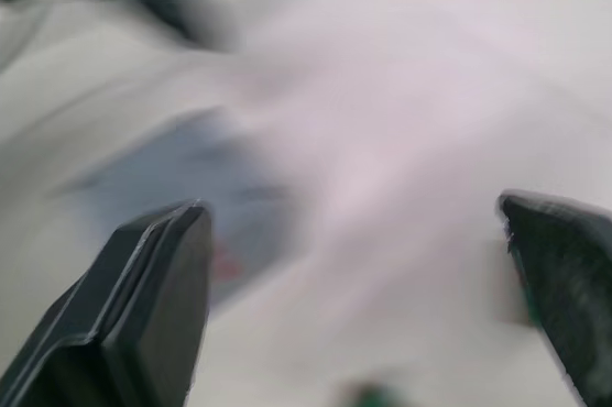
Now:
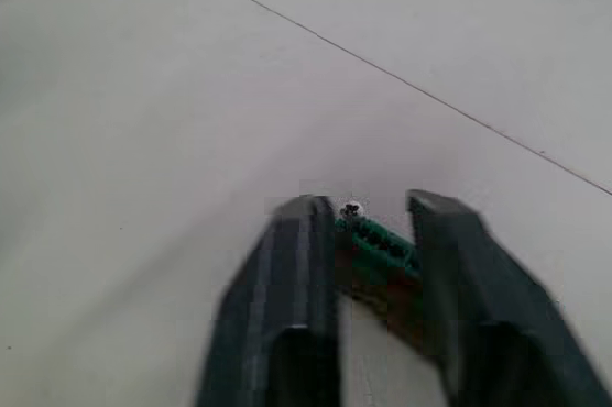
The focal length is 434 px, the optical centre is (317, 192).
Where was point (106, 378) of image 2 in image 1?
[392, 264]
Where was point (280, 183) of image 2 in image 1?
[483, 171]
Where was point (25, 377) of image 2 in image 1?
[352, 257]
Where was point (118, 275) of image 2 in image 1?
[391, 214]
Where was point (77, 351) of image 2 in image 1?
[376, 249]
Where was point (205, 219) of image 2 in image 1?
[438, 188]
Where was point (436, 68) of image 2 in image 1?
[603, 95]
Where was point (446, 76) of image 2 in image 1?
[610, 102]
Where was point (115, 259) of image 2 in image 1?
[388, 204]
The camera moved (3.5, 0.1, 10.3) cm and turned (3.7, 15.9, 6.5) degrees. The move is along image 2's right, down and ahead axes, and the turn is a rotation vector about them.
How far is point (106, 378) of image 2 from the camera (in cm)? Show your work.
Same point in image 1: (392, 264)
Lens distortion: small
Without the rotation = (392, 264) rotated by (-3.7, -15.9, -6.5) degrees = (280, 290)
Parallax in x = 280 - 106 = 174 px
Pixels from centre = 280 - 317 = -37 px
Depth = (focal length * move right - pixels from centre * move ahead) / parallax = (434 * 3.5 - (-37) * 10.3) / 174 = (1519 - (-381.1)) / 174 = 1900.1 / 174 = 10.9 cm
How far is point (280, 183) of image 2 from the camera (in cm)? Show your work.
Same point in image 1: (483, 171)
Lens distortion: small
Without the rotation = (483, 171) rotated by (-3.7, -15.9, -6.5) degrees = (354, 189)
Parallax in x = 354 - 280 = 74 px
Pixels from centre = 354 - 317 = 37 px
Depth = (focal length * move right - pixels from centre * move ahead) / parallax = (434 * 3.5 - 37 * 10.3) / 74 = (1519 - 381.1) / 74 = 1137.9 / 74 = 15.4 cm
